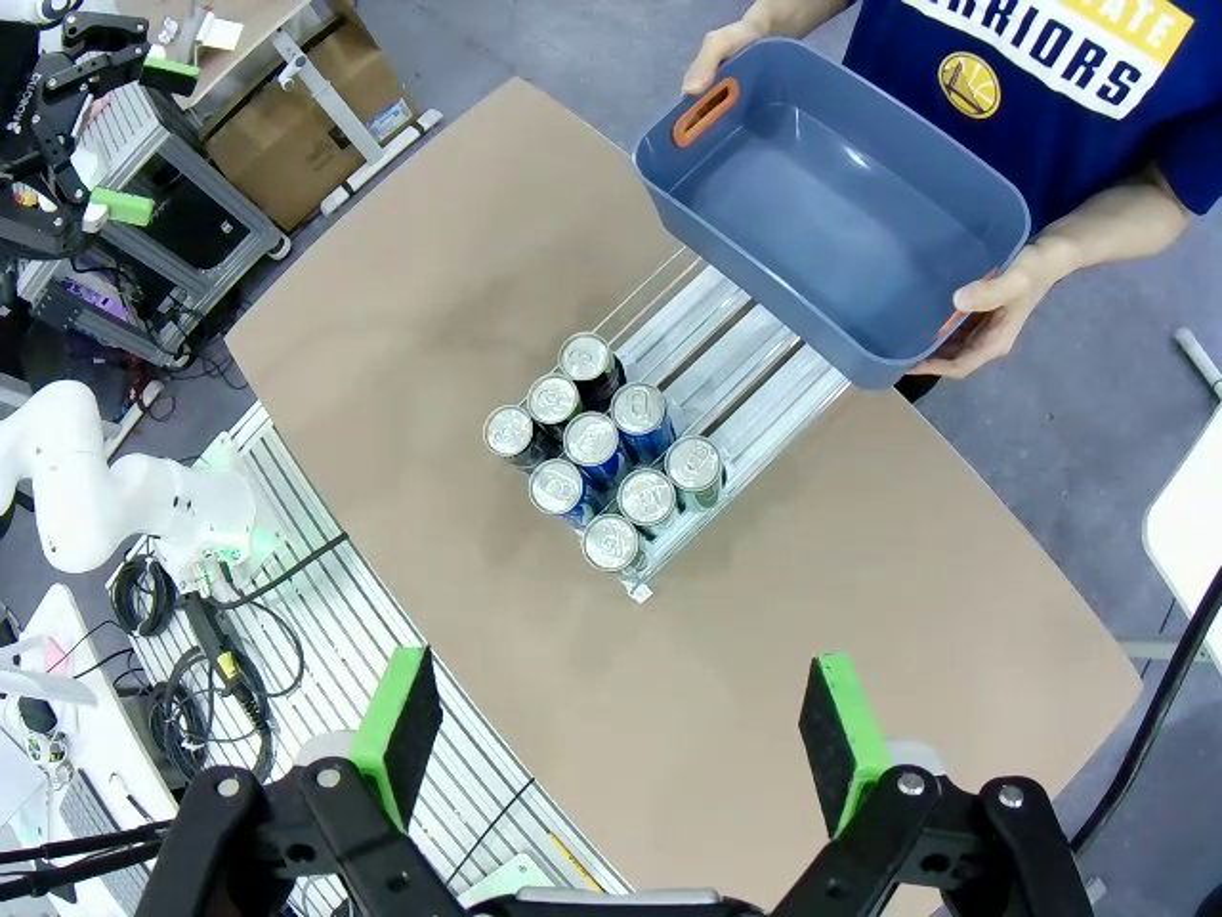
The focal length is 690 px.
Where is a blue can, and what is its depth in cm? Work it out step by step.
Pixel: (592, 438)
Endpoints: (579, 467), (618, 430)
Apparent size = √((618 - 579)² + (467 - 430)²) = 54 px
Physical size ≈ 4.9 cm
Distance = focal length · physical size / apparent size = 690 · 4.9 / 54 = 62.6 cm
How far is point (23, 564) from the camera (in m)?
1.975
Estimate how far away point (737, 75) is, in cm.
51.4
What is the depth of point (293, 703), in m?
0.927
